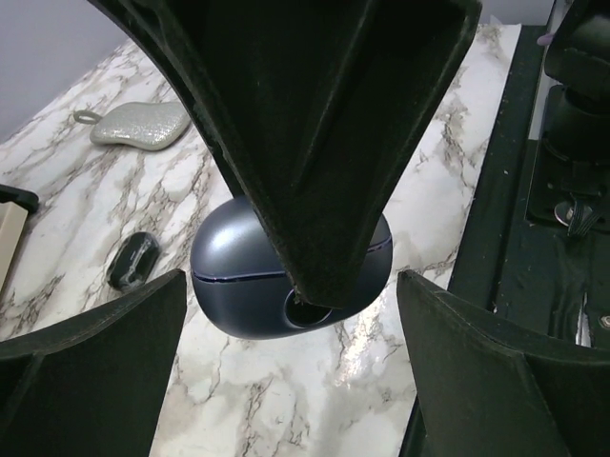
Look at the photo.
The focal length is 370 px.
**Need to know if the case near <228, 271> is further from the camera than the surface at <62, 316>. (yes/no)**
No.

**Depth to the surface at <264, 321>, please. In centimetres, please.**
11.1 centimetres.

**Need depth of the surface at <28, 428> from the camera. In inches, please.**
2.6 inches.

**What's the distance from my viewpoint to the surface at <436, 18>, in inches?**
3.1 inches.

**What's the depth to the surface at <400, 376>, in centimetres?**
27.8 centimetres.

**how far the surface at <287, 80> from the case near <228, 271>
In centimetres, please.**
5.1 centimetres.

